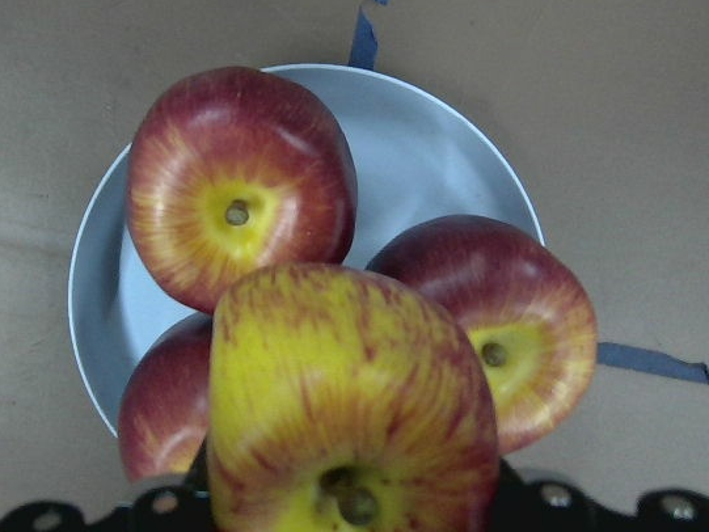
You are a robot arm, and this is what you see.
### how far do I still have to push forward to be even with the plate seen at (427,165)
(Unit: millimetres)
86 millimetres

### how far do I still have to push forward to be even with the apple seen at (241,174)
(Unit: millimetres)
20 millimetres

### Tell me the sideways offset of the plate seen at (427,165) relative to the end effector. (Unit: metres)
right 0.041 metres

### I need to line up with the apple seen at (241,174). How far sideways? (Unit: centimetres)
left 2.6 centimetres

